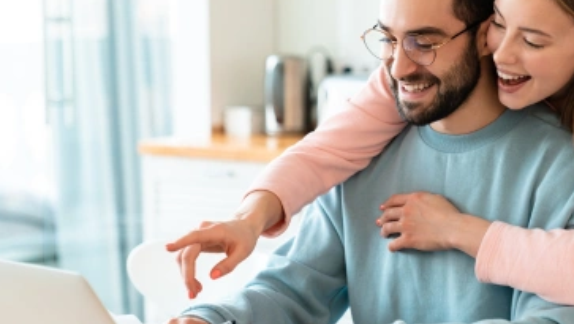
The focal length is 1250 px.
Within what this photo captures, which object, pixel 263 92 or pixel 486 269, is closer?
pixel 486 269

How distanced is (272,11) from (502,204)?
244cm

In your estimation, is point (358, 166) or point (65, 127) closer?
point (358, 166)

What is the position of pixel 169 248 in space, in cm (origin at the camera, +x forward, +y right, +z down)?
(150, -14, 10)

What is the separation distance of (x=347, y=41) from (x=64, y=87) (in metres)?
0.86

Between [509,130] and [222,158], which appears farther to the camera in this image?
[222,158]

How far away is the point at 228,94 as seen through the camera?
386 cm

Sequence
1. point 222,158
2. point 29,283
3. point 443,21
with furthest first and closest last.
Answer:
1. point 222,158
2. point 443,21
3. point 29,283

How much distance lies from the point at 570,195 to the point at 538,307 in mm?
159

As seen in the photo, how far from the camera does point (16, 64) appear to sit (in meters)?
3.78

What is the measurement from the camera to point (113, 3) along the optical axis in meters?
3.86

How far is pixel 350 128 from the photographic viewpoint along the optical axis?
1.78 metres

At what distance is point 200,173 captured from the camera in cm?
349

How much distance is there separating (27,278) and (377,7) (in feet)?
8.37

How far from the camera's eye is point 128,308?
13.2ft

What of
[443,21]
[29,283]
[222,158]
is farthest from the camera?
[222,158]

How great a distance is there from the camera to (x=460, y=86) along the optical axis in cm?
167

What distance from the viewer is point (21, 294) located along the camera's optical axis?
1369mm

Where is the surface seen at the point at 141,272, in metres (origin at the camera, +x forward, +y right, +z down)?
(2.14, -0.25, 0.19)

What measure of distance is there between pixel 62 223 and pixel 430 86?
7.72ft

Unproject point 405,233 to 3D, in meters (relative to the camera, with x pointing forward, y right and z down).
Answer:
(1.64, 0.16, 0.09)

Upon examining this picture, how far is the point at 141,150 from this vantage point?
3594 millimetres

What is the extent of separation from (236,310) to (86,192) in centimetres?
230
